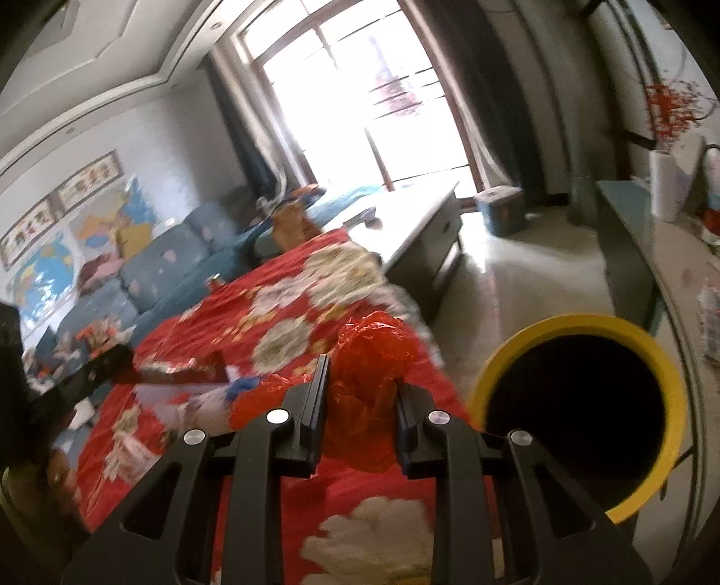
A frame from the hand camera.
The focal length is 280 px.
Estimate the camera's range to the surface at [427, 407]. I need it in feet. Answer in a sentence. The surface at [427, 407] is at a depth of 0.3 feet.
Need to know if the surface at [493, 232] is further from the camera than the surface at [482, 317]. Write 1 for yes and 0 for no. 1
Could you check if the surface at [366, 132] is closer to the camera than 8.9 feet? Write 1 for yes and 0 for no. 1
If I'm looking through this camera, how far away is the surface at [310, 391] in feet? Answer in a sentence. From the viewpoint of this photo, the surface at [310, 391] is 0.3 feet away.
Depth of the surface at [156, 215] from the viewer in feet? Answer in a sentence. The z-distance from the camera to the surface at [156, 215] is 7.6 feet.
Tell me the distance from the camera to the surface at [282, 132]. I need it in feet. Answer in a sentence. The image puts the surface at [282, 132] at a depth of 7.9 feet.
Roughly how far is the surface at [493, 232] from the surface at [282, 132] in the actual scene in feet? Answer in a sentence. The distance of the surface at [493, 232] from the surface at [282, 132] is about 7.3 feet.
